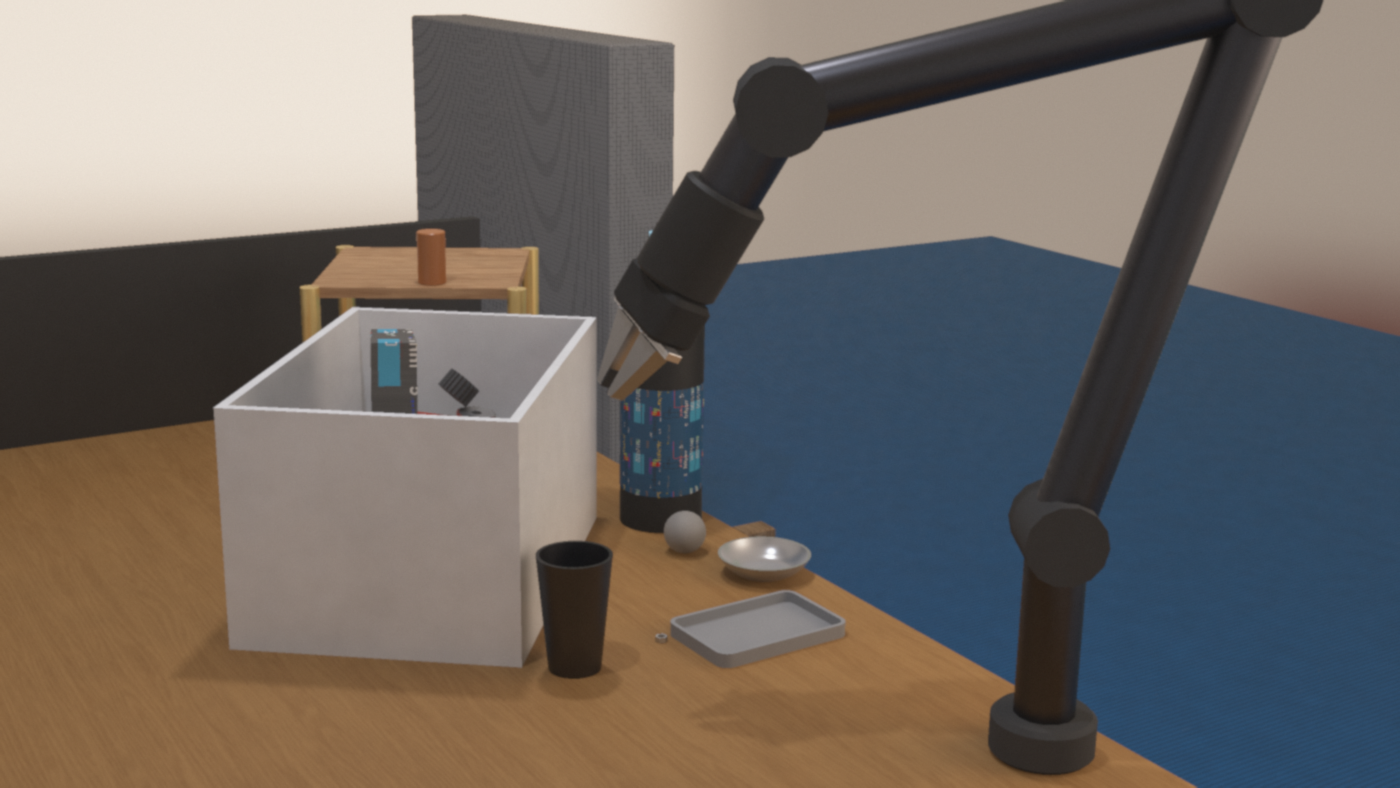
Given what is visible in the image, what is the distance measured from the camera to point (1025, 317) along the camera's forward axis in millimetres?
6280

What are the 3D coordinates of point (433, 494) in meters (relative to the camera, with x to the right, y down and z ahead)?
(-0.223, 0.084, 1.421)

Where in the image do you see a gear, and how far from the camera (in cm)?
(458, 387), 168.0 cm

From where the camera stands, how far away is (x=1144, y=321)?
1.21 meters

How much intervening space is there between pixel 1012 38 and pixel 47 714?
911mm

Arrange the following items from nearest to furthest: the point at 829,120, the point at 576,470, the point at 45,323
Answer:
1. the point at 829,120
2. the point at 576,470
3. the point at 45,323

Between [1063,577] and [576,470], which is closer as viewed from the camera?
[1063,577]

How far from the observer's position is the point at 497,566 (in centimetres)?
143.2

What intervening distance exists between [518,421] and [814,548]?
2620 millimetres

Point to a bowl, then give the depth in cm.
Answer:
(764,558), 169.5 cm

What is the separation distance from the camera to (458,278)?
187.2 cm

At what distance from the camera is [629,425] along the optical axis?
69.17 inches

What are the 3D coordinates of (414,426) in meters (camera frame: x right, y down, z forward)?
(-0.237, 0.027, 1.406)

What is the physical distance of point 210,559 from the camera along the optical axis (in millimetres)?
1684

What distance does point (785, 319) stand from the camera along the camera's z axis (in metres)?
6.19

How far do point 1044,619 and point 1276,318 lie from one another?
5.42 meters

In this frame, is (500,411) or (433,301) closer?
(500,411)

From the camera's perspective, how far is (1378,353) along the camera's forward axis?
5838 mm

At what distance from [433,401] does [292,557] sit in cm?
37.4
